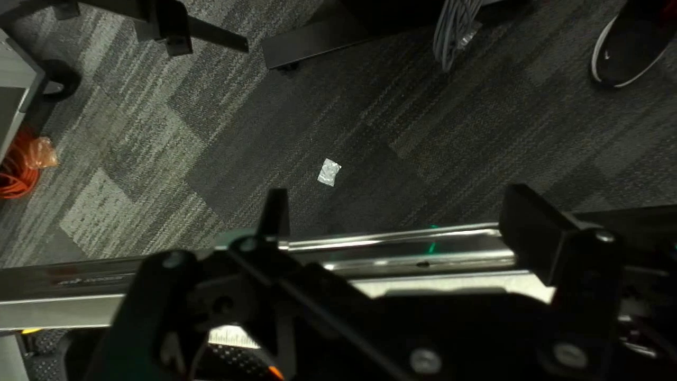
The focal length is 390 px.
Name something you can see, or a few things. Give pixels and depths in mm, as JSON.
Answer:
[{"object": "silver wrapper", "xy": [329, 173], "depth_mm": 1064}]

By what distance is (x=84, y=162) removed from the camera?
1.346 meters

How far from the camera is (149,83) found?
1.201 meters

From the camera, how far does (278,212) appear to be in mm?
134

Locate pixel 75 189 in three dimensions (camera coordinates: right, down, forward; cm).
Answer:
(-94.1, -1.1, 138.4)

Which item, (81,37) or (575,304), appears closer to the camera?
(575,304)

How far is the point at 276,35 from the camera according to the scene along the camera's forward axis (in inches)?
39.51

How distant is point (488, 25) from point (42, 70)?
1254 mm

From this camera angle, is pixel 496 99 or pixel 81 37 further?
pixel 81 37

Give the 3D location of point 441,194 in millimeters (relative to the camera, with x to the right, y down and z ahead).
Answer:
(254, 7, 970)

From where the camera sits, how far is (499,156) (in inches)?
35.64

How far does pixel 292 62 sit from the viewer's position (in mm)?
1008

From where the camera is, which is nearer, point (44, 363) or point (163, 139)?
point (44, 363)

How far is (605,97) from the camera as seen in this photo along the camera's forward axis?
81.7 centimetres

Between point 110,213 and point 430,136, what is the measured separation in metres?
1.119

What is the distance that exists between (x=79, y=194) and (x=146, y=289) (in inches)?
61.61

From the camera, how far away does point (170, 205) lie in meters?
1.268
